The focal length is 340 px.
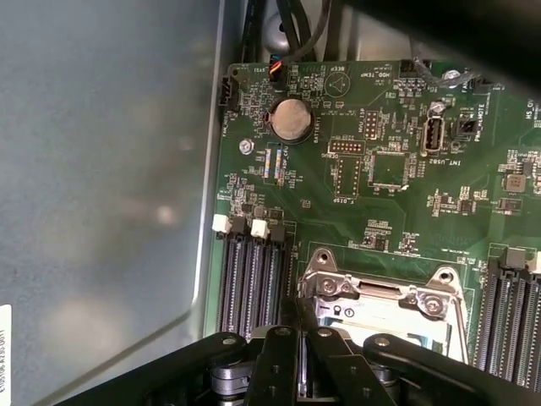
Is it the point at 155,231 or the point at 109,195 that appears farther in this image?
the point at 155,231

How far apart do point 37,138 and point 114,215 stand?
3.8cm

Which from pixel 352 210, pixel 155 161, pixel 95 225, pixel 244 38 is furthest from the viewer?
pixel 244 38

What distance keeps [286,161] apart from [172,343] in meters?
0.108

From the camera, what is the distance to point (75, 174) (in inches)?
4.01

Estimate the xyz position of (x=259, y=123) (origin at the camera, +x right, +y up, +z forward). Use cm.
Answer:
(-0.6, 4.4, 17.4)

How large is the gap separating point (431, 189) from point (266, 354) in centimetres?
10.4

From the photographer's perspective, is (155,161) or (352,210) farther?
(352,210)

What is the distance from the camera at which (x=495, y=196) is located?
0.142 meters

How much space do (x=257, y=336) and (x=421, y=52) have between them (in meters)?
0.140

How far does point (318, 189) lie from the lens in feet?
0.542

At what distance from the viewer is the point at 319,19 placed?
176 millimetres

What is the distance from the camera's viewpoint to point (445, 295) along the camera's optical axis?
0.475 ft

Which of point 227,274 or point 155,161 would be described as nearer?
point 155,161

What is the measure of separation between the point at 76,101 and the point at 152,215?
0.055 metres

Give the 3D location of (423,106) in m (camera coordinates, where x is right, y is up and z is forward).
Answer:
(0.069, 0.045, 0.149)

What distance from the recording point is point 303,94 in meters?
0.166

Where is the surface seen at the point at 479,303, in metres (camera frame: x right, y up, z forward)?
(0.091, -0.042, 0.144)

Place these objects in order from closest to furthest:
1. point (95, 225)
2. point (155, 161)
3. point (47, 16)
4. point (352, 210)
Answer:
1. point (47, 16)
2. point (95, 225)
3. point (155, 161)
4. point (352, 210)

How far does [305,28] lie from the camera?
17.6cm

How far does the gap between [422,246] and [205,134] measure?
0.390 ft

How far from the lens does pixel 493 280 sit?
0.141 m

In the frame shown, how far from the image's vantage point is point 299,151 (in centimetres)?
16.8
